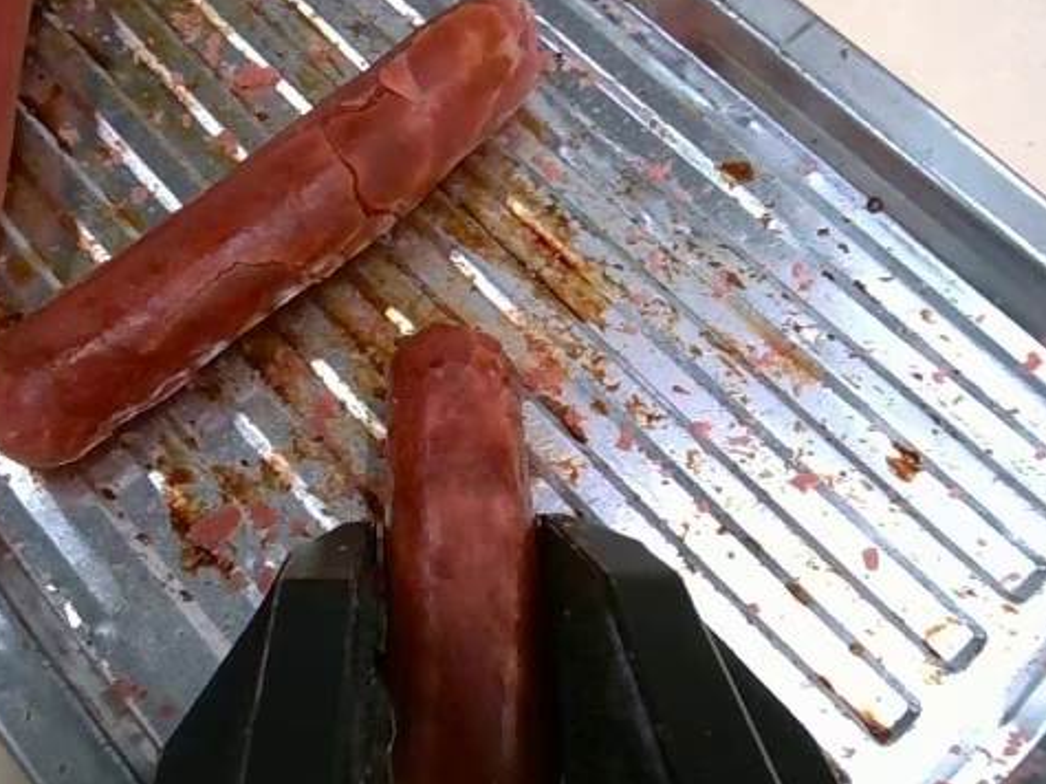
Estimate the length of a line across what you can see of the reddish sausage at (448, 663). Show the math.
True size ≈ 1.4 cm
Edge pixels: (390, 663), (536, 663)
Size in pixels = 536 - 390 = 146 px
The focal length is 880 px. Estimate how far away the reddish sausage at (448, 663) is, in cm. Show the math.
Depth = focal length · true size / size in pixels = 880 · 1.4 / 146 = 8.4 cm
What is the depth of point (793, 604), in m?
0.12
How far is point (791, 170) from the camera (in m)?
0.14
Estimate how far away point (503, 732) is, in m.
0.08
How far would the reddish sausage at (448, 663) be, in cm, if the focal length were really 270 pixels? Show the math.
Depth = focal length · true size / size in pixels = 270 · 1.4 / 146 = 2.6 cm
